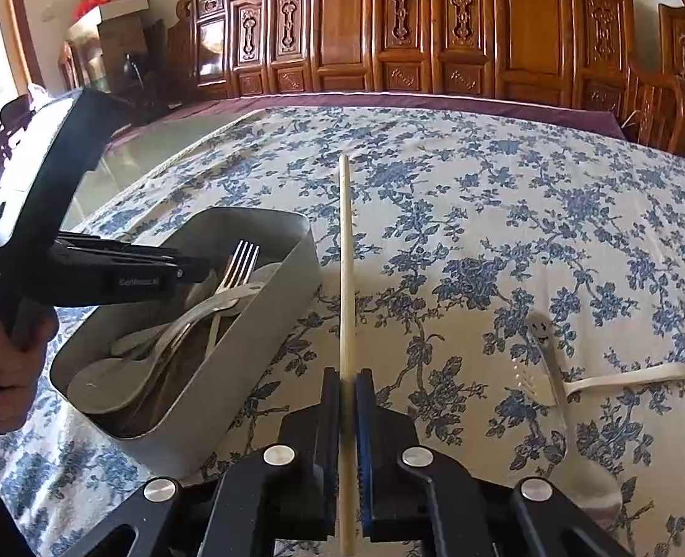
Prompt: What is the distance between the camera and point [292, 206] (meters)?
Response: 0.420 meters or so.

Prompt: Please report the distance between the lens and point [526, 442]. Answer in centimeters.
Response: About 18.3 centimeters from the camera.

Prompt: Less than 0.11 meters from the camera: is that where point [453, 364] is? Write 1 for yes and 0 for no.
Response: 0

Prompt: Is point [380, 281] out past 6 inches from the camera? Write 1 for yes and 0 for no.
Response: 1

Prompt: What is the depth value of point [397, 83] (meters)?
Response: I'd say 1.245 meters.

